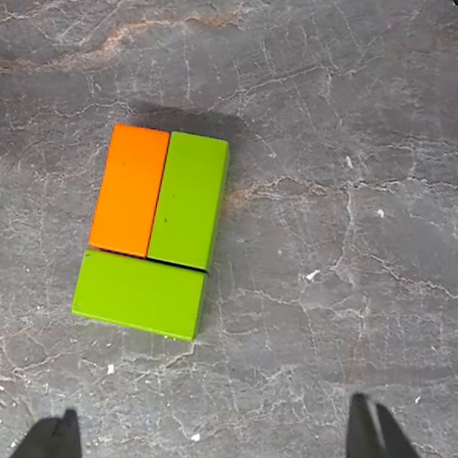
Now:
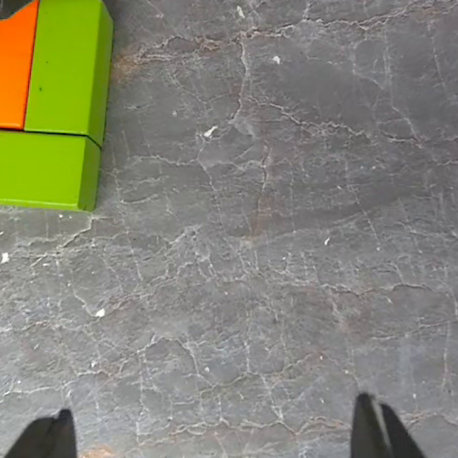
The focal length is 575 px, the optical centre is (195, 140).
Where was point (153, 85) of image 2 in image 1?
[262, 222]
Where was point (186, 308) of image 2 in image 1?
[277, 445]
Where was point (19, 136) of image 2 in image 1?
[143, 264]
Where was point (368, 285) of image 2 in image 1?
[454, 449]
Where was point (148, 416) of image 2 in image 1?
out of view
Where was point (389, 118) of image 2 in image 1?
out of view
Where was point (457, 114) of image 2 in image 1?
out of view
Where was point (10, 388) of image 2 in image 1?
out of view
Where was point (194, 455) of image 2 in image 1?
out of view
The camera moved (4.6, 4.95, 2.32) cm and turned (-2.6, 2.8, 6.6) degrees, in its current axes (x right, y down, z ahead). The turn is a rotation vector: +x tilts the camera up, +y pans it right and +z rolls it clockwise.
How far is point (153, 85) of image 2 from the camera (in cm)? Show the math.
In image 1: (262, 222)
Lens distortion: small, but non-square pixels can throw off triangulation
Depth: about 29.2 cm
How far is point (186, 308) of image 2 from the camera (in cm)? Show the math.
In image 1: (277, 445)
Lens distortion: small, but non-square pixels can throw off triangulation
Depth: about 26.9 cm
